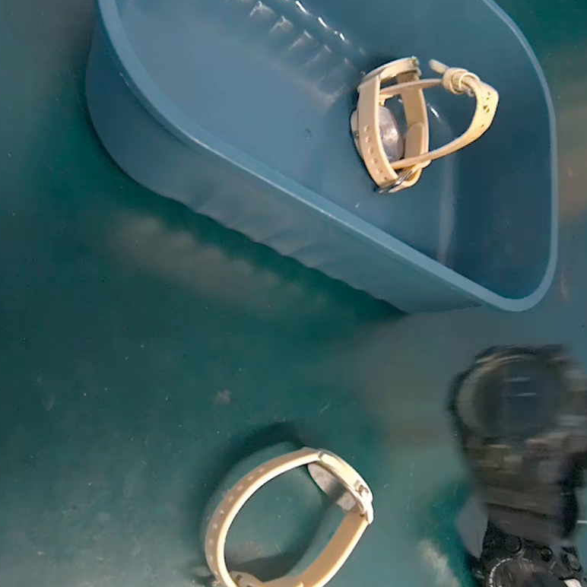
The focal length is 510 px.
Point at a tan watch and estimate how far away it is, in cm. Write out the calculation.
Position in the image: (331, 472)
Edge pixels: (236, 483), (332, 578)
Apparent size = sqrt((332 - 236)^2 + (578 - 483)^2) = 135 px
Real size: about 5.8 cm
Distance from the camera = focal length * real size / apparent size = 510 * 5.8 / 135 = 21.9 cm
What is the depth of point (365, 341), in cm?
26.9
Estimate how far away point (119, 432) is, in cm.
19.6
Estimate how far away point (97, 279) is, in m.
0.202
